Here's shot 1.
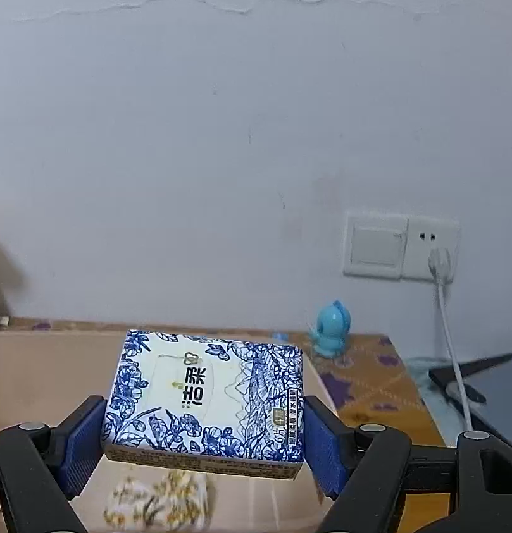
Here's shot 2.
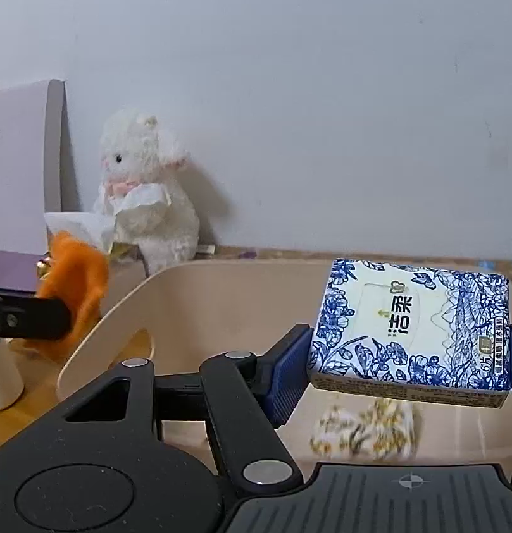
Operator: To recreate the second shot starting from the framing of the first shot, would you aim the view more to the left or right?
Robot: Left.
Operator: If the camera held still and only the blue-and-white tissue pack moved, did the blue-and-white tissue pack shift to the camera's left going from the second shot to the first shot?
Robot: Yes.
